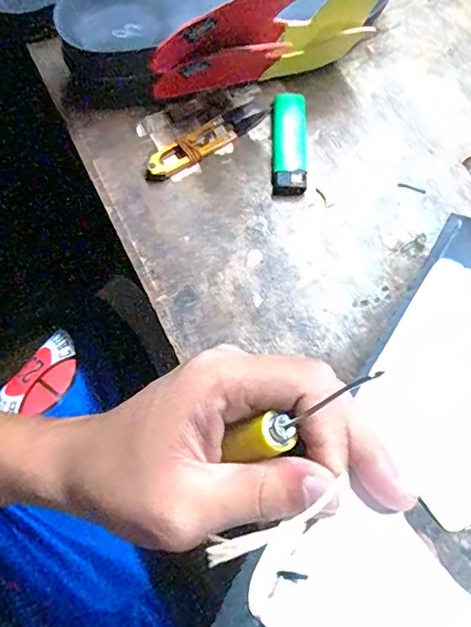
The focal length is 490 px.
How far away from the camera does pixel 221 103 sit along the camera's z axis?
368 millimetres

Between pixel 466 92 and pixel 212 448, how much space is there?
1.105 ft

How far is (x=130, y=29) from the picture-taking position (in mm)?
339

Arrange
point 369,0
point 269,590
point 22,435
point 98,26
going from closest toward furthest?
point 269,590
point 22,435
point 369,0
point 98,26

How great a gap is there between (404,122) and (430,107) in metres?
0.03

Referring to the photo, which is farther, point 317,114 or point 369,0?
point 317,114

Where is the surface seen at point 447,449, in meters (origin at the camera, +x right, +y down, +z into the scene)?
(0.092, 0.059, 0.215)

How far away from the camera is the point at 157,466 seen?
0.19 metres

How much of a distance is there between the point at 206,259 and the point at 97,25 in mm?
184

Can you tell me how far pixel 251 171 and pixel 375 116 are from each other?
105 mm

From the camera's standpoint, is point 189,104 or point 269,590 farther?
point 189,104

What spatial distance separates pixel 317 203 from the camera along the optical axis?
1.124ft

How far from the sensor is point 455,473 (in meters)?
0.21

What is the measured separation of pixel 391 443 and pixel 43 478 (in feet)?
0.50

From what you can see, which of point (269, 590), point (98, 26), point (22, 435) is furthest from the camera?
point (98, 26)

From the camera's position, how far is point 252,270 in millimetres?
331

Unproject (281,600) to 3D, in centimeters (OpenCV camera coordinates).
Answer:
(1.6, 10.0, 17.8)

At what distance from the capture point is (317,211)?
342mm

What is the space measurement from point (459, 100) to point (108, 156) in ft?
0.89

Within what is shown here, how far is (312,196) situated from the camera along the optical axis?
0.34m

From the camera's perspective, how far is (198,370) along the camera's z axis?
19.3cm

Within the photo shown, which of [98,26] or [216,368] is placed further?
[98,26]

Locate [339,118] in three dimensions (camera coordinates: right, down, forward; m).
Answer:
(0.078, -0.147, 0.359)
